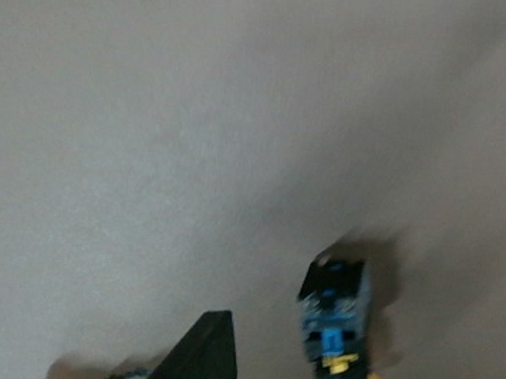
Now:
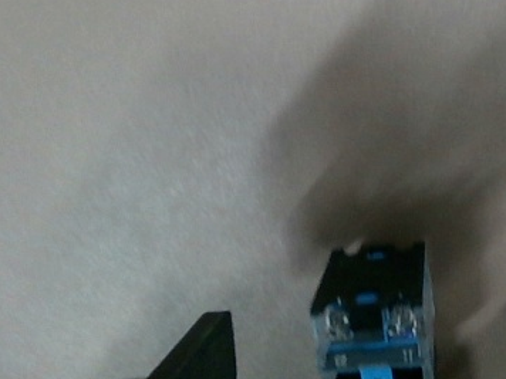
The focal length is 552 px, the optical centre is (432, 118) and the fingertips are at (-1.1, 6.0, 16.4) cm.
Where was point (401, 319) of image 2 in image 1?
[346, 304]
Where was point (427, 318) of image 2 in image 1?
[361, 304]
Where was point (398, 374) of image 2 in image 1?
[344, 333]
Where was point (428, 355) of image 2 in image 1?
[360, 324]
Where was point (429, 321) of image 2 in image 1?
[363, 306]
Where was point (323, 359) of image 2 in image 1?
[303, 324]
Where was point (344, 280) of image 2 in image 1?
[317, 281]
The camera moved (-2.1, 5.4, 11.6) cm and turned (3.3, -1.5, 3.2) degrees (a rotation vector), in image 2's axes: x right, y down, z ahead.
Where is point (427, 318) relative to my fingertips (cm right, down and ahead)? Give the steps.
Match in image 1: (361, 304)
Lens distortion: small
With the camera's turn undone = (361, 304) rotated by (-3.3, 1.5, -3.2) degrees = (386, 343)
Parallax in x = 386 - 427 = -41 px
Pixels from centre = 386 - 432 = -46 px
Depth = (focal length * move right - pixels from centre * move ahead) / parallax = (552 * (-2.1) - (-46) * 11.6) / (-41) = (-1159.2 - (-533.6)) / (-41) = -625.6 / (-41) = 15.3 cm
Right of the camera = (x - centre x) * depth / focal length = (427 - 432) * 15.3 / 552 = -0.1 cm
Down from the camera = (y - centre y) * depth / focal length = (318 - 118) * 15.3 / 552 = 5.5 cm
Offset = (right, down, depth) - fingertips = (-0.1, 5.5, 15.3) - (-1.1, 6.0, 16.4) = (1.0, -0.5, -1.1) cm
Between the fingers? yes
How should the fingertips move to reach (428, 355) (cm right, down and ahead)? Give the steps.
Match in image 1: (360, 324)
Lens distortion: small
With the camera's turn undone = (360, 324) rotated by (-3.3, 1.5, -3.2) degrees = (386, 364)
Parallax in x = 386 - 428 = -42 px
Pixels from centre = 386 - 432 = -46 px
Depth = (focal length * move right - pixels from centre * move ahead) / parallax = (552 * (-2.1) - (-46) * 11.6) / (-42) = (-1159.2 - (-533.6)) / (-42) = -625.6 / (-42) = 14.9 cm
Right of the camera = (x - centre x) * depth / focal length = (428 - 432) * 14.9 / 552 = -0.1 cm
Down from the camera = (y - centre y) * depth / focal length = (355 - 118) * 14.9 / 552 = 6.4 cm
Offset = (right, down, depth) - fingertips = (-0.1, 6.4, 14.9) - (-1.1, 6.0, 16.4) = (1.0, 0.4, -1.5) cm
Between the fingers? yes
